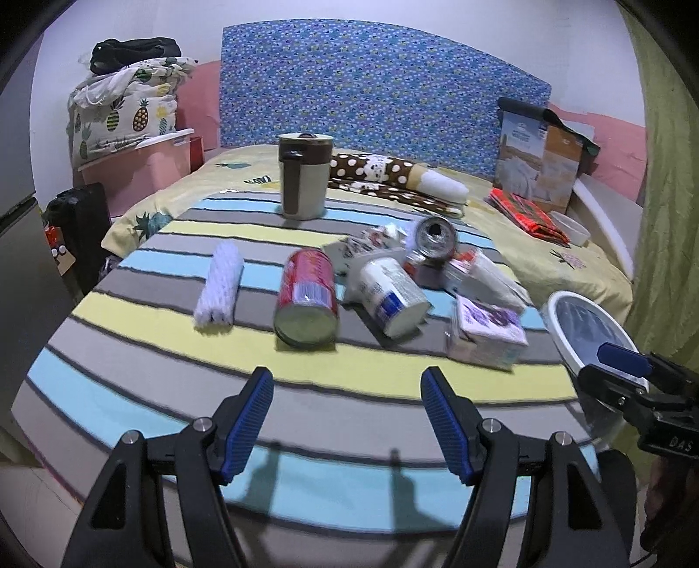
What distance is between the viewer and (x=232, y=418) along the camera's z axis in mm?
77

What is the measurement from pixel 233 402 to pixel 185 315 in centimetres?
17.9

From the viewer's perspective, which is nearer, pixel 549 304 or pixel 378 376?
pixel 378 376

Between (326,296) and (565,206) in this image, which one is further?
(565,206)

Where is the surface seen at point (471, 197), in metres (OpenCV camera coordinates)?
(0.523, -0.433, 0.979)

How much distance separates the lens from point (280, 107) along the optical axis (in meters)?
1.14

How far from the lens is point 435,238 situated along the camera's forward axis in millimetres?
279

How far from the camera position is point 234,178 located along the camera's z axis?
2.614 feet

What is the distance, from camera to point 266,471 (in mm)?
134

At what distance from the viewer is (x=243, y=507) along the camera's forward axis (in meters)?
0.11

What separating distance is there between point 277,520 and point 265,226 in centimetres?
36.9

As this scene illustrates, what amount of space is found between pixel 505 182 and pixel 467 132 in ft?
1.15

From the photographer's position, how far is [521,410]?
0.18 metres

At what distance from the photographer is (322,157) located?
1.166 ft

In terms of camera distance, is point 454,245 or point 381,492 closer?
point 381,492

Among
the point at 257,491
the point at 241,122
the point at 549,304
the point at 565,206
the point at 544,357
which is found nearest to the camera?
the point at 257,491

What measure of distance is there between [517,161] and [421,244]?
1263 mm

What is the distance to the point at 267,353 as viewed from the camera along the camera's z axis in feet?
0.68

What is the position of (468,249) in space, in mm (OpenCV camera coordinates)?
(201, -85, 403)

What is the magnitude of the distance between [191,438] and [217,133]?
65.24 inches

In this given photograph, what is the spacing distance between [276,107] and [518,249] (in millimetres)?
1332

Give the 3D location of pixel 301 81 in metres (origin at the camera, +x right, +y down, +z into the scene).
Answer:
(-0.231, -1.145, 1.043)

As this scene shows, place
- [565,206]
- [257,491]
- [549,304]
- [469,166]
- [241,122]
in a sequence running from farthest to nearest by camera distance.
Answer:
[469,166], [241,122], [565,206], [549,304], [257,491]
